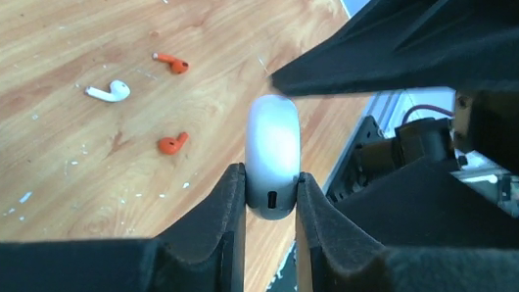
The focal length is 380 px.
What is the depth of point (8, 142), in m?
0.243
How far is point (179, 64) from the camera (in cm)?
35.0
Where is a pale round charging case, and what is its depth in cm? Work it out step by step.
Pixel: (272, 154)
Edges: (245, 157), (301, 157)
Size in pixels = 301 − 245 = 56 px
True size ≈ 1.9 cm
Depth = focal length × true size ÷ size in pixels = 380 × 1.9 ÷ 56 = 12.9 cm
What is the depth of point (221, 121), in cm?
39.0
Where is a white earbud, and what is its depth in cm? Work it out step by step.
Pixel: (118, 92)
Edges: (91, 96), (128, 88)
Size in pixels = √((128 − 91)² + (96 − 88)²) = 38 px
True size ≈ 2.9 cm
Depth = focal length × true size ÷ size in pixels = 380 × 2.9 ÷ 38 = 29.0 cm
